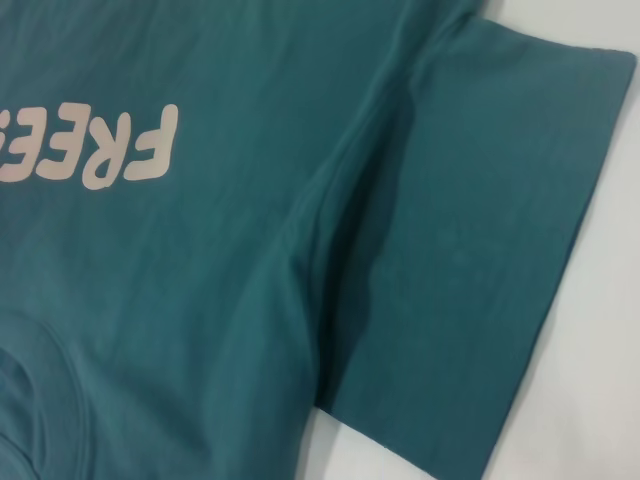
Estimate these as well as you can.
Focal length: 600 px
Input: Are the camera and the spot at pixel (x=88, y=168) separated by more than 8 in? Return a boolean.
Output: True
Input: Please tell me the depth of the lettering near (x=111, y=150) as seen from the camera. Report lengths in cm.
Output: 38.0 cm
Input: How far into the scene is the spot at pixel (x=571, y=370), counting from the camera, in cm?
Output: 22.9 cm
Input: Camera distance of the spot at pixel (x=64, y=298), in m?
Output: 0.355 m
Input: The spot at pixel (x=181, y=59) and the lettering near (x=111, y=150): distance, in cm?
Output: 7.1 cm
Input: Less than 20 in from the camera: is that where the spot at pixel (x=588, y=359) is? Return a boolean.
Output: True
